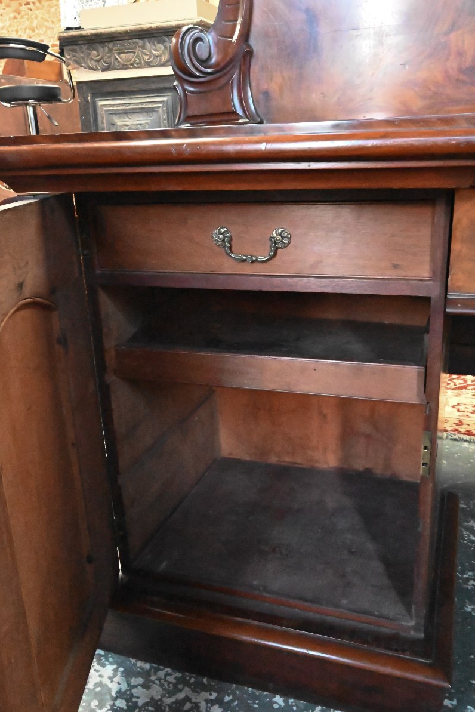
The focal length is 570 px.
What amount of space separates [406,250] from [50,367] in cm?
57

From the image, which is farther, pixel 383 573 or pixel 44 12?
pixel 44 12

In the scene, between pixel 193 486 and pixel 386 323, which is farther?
pixel 193 486

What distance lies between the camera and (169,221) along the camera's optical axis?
968 millimetres

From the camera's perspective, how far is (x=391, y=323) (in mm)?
1175

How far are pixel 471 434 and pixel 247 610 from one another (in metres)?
1.23

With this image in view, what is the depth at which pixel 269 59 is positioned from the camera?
3.34 ft

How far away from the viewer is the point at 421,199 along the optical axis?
81cm

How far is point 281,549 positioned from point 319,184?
85 centimetres

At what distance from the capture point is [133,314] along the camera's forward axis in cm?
116

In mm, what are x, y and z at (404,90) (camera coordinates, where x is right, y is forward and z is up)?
(283, 951, 449)

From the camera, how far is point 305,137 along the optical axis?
0.72 m

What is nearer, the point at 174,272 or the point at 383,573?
the point at 174,272

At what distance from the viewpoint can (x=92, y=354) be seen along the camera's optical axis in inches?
41.5

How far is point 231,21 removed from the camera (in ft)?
3.32

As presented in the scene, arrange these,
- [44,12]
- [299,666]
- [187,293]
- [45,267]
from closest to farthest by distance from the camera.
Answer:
[45,267]
[299,666]
[187,293]
[44,12]

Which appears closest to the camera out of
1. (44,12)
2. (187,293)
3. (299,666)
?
(299,666)

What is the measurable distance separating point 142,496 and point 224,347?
433mm

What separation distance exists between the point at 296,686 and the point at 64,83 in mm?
3773

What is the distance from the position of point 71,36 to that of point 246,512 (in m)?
1.98

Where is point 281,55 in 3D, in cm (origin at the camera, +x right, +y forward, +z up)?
(8, 101, 53)

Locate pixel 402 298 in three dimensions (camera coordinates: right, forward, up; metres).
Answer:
(0.40, 1.35, 0.14)

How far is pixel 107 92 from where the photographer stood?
2446mm
